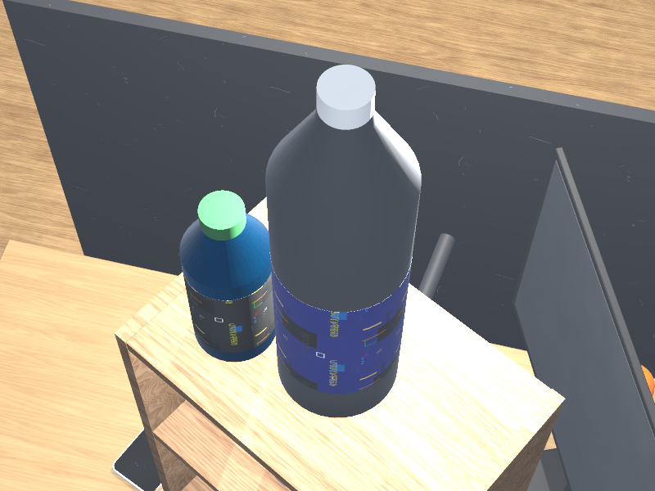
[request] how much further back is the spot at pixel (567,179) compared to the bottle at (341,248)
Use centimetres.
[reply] 56 cm
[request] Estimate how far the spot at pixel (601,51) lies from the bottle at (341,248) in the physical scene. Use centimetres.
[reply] 239 cm
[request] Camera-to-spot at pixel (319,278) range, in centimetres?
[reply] 68 cm
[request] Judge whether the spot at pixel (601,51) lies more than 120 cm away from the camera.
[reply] yes
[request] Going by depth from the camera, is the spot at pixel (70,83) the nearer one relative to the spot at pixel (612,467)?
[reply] no
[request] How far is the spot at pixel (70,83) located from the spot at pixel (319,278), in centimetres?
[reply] 108 cm
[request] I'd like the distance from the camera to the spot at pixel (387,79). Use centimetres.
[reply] 150 cm
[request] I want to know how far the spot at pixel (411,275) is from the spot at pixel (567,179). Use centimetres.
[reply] 70 cm
